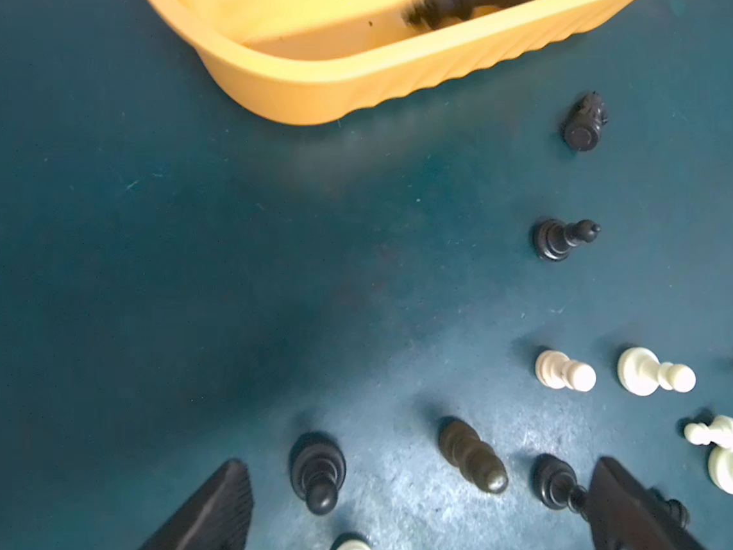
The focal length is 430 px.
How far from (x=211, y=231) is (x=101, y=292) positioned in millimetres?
42

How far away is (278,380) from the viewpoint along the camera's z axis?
0.177 metres

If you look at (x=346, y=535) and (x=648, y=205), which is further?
(x=648, y=205)

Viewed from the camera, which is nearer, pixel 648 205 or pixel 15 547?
pixel 15 547

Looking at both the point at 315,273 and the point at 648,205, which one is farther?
the point at 648,205

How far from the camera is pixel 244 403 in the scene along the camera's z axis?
0.175 meters

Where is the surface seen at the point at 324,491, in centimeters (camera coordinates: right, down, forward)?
(-1.3, 6.7, 14.9)

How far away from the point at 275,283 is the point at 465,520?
0.122 metres

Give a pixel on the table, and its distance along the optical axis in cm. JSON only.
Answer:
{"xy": [74, 273], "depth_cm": 17.1}

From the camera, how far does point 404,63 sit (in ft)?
0.422

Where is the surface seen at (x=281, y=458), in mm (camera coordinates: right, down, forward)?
(-31, 65, 175)

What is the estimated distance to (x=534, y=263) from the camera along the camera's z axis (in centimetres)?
19.7

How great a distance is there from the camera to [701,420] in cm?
20.4

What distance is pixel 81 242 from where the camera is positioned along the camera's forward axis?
0.565 ft

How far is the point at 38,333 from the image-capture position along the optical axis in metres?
0.168

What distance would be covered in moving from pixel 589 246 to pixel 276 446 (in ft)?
0.541

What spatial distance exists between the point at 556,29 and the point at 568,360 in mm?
135

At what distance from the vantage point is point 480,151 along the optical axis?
7.80 inches
